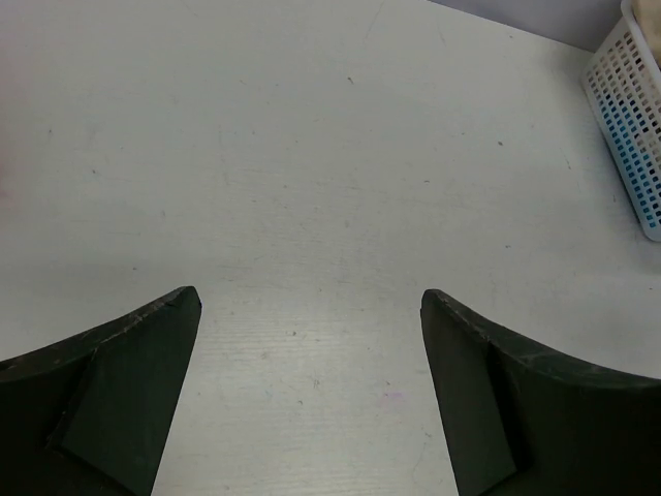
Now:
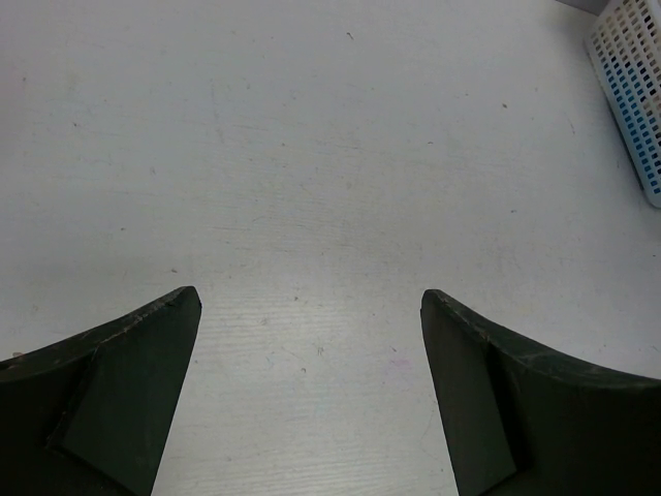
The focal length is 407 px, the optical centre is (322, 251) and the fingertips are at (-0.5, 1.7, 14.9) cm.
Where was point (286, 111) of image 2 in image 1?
[289, 154]
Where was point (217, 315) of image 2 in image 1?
[219, 349]
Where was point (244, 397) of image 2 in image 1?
[242, 428]
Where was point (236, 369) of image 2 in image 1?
[236, 401]
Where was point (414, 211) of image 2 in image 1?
[410, 248]
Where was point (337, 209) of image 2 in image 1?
[335, 247]
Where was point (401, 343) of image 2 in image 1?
[394, 377]
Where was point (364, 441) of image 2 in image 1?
[356, 472]
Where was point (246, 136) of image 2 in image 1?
[250, 179]
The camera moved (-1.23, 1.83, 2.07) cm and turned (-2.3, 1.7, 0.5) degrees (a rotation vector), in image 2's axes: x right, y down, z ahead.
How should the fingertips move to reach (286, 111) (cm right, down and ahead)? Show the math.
Match in image 1: (289, 154)
Lens distortion: small
Corrected for the turn = (289, 154) rotated by (2.3, -1.7, -0.5) degrees = (275, 137)
Parallax in y = 137 - 111 = 26 px
Pixels from centre = 137 - 251 = -114 px
Depth = (focal length * move down - pixels from centre * move ahead) / parallax = (407 * 1.83 - (-114) * 2.07) / 26 = (744.81 - (-235.98)) / 26 = 980.79 / 26 = 37.7 cm
Right of the camera = (x - centre x) * depth / focal length = (286 - 322) * 37.7 / 407 = -3.3 cm
Down from the camera = (y - centre y) * depth / focal length = (111 - 251) * 37.7 / 407 = -13.0 cm
Offset = (right, down, depth) - fingertips = (-3.3, -13.0, 37.7) - (-0.5, 1.7, 14.9) = (-2.8, -14.7, 22.8) cm
Would the fingertips close on that exact spot? no
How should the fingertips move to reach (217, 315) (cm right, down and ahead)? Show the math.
Match in image 1: (219, 349)
Lens distortion: small
Corrected for the turn = (219, 349) rotated by (2.3, -1.7, -0.5) degrees = (208, 334)
Parallax in y = 334 - 315 = 19 px
Pixels from centre = 334 - 251 = 83 px
Depth = (focal length * move down - pixels from centre * move ahead) / parallax = (407 * 1.83 - 83 * 2.07) / 19 = (744.81 - 171.81) / 19 = 573 / 19 = 30.2 cm
Right of the camera = (x - centre x) * depth / focal length = (217 - 322) * 30.2 / 407 = -7.8 cm
Down from the camera = (y - centre y) * depth / focal length = (315 - 251) * 30.2 / 407 = 4.7 cm
Offset = (right, down, depth) - fingertips = (-7.8, 4.7, 30.2) - (-0.5, 1.7, 14.9) = (-7.3, 3.0, 15.3) cm
Would the fingertips close on that exact spot? no
